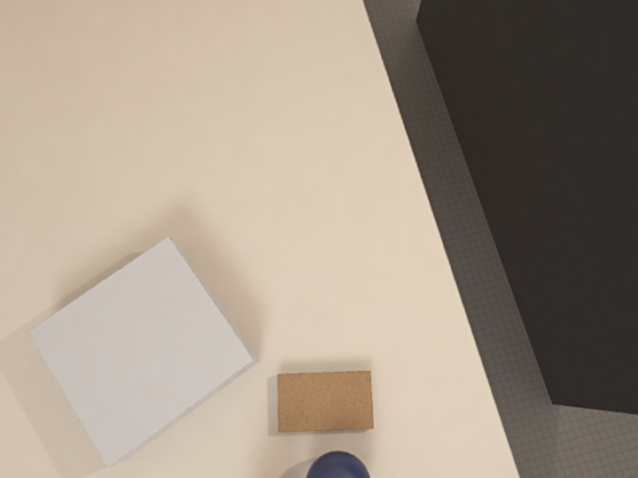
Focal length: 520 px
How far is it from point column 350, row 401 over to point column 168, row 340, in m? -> 0.20 m
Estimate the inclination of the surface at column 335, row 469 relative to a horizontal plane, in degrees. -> 39 deg
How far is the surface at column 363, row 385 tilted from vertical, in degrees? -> 90 deg
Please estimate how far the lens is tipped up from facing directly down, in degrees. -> 15 deg
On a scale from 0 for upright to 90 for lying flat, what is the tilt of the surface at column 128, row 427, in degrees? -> 90 deg
